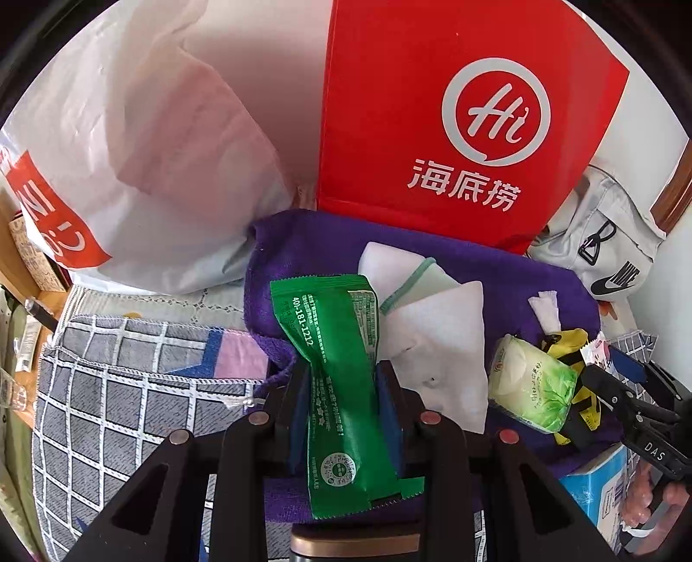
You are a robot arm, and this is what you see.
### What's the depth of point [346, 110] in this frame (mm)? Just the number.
134

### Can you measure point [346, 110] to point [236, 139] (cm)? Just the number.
6.9

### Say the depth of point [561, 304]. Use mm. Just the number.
231

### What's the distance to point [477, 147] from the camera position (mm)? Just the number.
144

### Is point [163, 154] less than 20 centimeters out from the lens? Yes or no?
yes

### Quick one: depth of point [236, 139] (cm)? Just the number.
12.7

